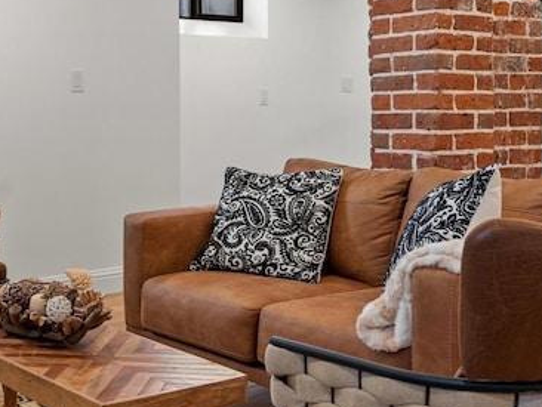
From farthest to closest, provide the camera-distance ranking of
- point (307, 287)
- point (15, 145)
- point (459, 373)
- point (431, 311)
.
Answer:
point (15, 145) > point (307, 287) > point (431, 311) > point (459, 373)

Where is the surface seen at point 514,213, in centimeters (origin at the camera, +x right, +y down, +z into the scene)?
(71, 3, 272)

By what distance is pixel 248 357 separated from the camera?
2971 mm

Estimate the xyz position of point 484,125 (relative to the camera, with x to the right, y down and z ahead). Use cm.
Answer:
(88, -33, 383)

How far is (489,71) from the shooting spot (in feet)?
12.6

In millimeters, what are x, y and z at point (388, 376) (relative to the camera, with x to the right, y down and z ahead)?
(183, 269, 1468)

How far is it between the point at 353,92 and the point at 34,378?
221 inches

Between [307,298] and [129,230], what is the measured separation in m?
0.79

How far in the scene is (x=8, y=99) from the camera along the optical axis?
15.8ft

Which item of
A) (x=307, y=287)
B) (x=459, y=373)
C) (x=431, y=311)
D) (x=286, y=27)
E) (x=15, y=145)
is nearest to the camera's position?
(x=459, y=373)

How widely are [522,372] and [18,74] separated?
3974 millimetres

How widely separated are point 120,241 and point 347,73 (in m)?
2.81

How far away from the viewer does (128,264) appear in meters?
3.45

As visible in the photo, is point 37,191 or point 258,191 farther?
point 37,191

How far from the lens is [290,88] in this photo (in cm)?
702

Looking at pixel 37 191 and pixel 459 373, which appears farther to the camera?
pixel 37 191

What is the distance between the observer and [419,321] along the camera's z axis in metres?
2.33

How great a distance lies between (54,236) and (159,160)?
796mm

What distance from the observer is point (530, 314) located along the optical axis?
134 cm

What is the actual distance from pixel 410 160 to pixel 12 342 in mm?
1954

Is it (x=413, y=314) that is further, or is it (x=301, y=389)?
(x=413, y=314)

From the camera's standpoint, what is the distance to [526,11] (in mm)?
4008

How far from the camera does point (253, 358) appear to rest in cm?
298
